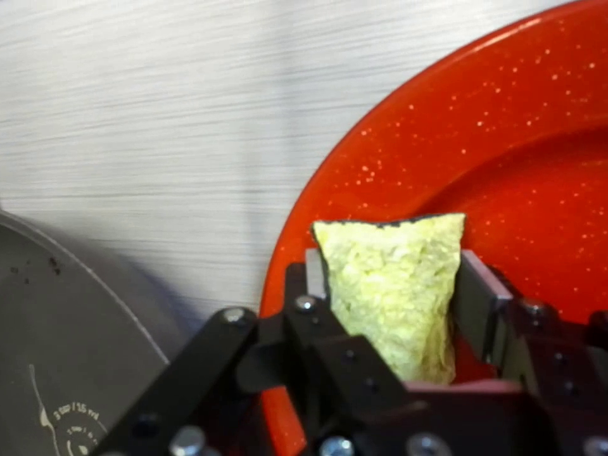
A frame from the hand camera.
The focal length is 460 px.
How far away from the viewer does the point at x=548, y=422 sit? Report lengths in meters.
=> around 0.08 m
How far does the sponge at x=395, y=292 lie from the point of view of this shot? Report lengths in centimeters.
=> around 15 cm
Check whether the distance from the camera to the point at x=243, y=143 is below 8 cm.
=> no
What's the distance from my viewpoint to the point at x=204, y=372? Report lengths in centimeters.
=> around 10 cm
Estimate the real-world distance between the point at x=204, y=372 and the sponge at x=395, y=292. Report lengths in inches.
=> around 3 in
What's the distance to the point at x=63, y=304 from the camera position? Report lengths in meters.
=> around 0.28 m
